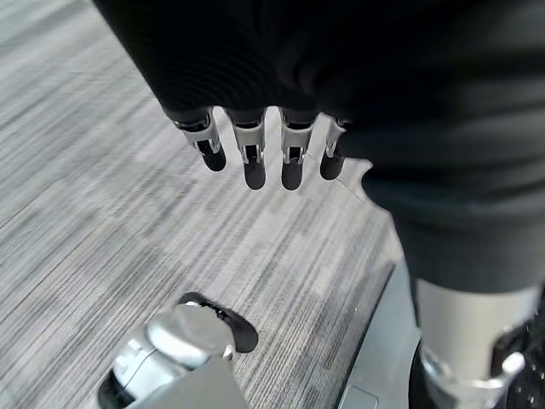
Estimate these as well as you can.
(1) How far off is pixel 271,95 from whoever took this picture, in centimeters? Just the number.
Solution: 8
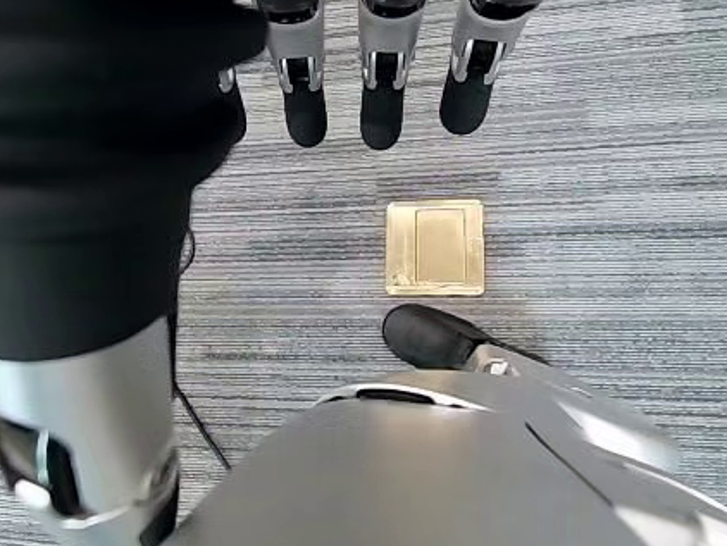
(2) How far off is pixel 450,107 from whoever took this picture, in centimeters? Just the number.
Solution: 19
